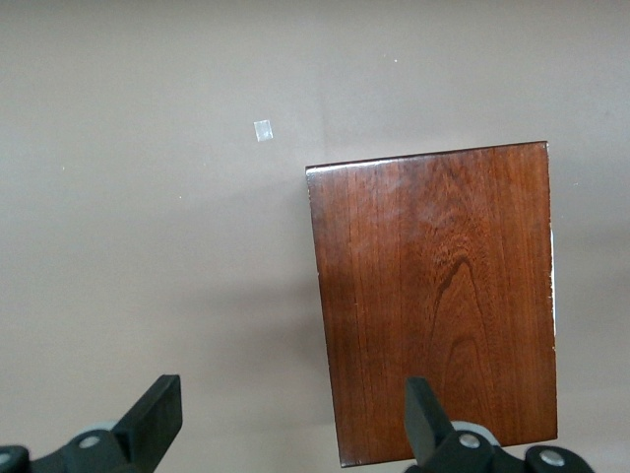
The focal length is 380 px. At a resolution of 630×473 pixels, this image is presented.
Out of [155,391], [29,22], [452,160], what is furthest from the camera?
[29,22]

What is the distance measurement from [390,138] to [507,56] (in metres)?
0.22

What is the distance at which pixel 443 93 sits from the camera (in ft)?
1.93

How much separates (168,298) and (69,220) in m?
0.20

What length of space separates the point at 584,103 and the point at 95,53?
29.65 inches

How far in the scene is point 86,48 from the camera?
1.842 feet

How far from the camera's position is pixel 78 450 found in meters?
0.10

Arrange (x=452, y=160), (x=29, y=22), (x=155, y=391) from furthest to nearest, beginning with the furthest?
(x=29, y=22), (x=452, y=160), (x=155, y=391)

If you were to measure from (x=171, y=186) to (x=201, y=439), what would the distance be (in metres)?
0.43

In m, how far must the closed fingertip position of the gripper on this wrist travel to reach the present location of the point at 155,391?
0.06

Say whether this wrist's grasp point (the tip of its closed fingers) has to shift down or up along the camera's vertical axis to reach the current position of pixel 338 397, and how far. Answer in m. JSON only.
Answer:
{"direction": "down", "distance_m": 0.112}

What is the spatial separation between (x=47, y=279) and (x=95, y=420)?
0.25 metres

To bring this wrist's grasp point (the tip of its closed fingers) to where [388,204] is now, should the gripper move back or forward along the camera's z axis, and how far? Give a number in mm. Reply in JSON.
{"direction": "forward", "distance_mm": 233}

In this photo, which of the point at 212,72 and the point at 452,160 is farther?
the point at 212,72

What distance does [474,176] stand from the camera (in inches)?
15.61

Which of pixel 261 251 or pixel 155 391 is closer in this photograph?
pixel 155 391

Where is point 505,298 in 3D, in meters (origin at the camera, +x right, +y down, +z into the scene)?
(0.205, 0.063, 0.414)

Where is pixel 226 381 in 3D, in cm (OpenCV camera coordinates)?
(-15.2, 23.5, 63.5)

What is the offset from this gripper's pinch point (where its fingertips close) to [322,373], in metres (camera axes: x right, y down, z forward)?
(0.018, 0.161, 0.474)

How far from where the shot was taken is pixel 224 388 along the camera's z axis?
0.64 meters

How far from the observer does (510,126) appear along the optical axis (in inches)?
23.49

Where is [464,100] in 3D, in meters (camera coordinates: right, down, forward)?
(0.227, -0.219, 0.589)

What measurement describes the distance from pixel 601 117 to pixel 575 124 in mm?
43

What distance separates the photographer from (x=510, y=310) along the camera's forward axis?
0.42 meters

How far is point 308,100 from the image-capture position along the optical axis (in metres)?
0.58

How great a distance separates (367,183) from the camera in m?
0.39
